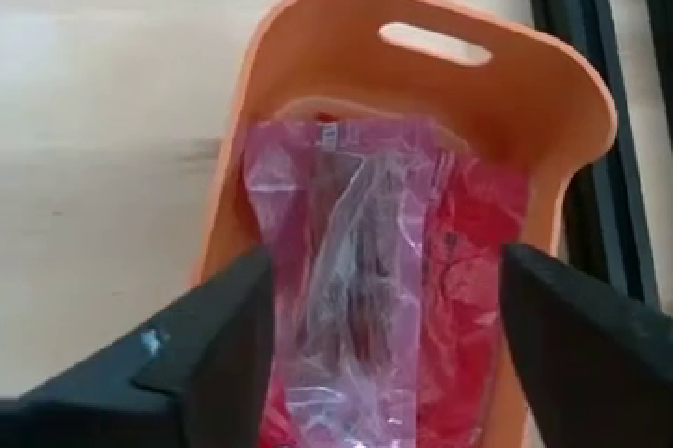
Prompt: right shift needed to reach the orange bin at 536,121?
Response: yes

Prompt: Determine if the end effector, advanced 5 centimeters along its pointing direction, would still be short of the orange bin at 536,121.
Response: yes

